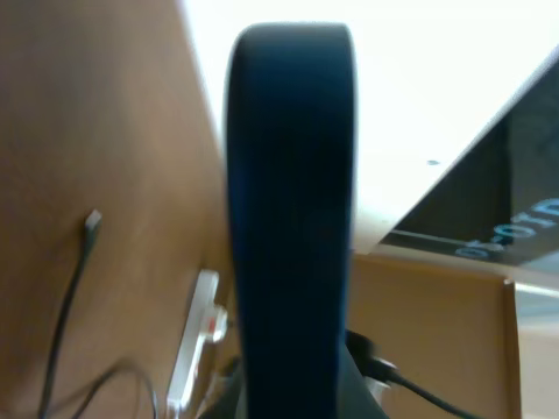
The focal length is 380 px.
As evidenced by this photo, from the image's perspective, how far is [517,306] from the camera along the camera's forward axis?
1.005 metres

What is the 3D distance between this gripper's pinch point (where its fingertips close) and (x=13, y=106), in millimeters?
189

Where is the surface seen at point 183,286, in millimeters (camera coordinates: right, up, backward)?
(-136, -111, -552)

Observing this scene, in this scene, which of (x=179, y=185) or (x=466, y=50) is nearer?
(x=466, y=50)

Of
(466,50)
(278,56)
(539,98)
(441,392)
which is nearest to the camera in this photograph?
(278,56)

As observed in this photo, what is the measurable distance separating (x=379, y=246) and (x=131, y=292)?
79.5 centimetres

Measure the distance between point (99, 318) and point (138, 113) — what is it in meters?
0.171

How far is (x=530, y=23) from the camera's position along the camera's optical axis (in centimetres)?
31.7

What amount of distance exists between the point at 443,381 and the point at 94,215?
97.4cm

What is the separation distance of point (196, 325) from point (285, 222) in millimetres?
602

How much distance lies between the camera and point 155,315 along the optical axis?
454mm

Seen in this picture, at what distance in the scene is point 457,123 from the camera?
0.458 m

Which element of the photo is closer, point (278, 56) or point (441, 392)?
point (278, 56)

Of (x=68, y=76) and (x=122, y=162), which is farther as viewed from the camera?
(x=122, y=162)

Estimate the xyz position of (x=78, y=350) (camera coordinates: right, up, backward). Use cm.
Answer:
(-15.1, -10.7, -29.5)

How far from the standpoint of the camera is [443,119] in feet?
1.500

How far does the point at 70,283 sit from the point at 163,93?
189mm

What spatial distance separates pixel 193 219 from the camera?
543 mm

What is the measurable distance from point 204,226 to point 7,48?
17.29 inches

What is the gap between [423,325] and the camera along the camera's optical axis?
3.267ft

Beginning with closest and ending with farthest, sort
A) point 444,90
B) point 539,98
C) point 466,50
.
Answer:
point 466,50
point 444,90
point 539,98

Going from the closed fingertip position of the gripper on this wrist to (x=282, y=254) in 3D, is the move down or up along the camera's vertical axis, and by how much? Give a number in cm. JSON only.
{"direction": "up", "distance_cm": 2.8}

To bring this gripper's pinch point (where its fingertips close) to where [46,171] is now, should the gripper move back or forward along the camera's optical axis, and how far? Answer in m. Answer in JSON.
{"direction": "forward", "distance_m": 0.129}

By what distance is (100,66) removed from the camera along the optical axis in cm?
25.7

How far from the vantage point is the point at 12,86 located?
7.53 inches

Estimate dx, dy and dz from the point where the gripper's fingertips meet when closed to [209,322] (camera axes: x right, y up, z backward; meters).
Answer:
(-0.116, -0.144, -0.508)

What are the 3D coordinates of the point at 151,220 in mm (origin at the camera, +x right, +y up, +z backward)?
(-127, -11, -390)
